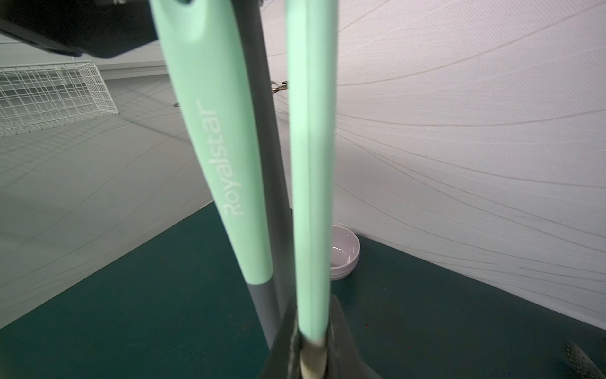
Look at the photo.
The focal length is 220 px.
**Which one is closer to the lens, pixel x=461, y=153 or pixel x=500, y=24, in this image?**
pixel x=500, y=24

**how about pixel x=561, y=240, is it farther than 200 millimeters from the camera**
yes

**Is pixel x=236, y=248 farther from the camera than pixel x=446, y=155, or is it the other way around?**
pixel x=446, y=155

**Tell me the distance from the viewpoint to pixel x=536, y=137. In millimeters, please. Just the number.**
298

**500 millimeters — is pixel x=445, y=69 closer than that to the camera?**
yes

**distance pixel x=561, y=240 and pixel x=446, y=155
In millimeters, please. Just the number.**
203

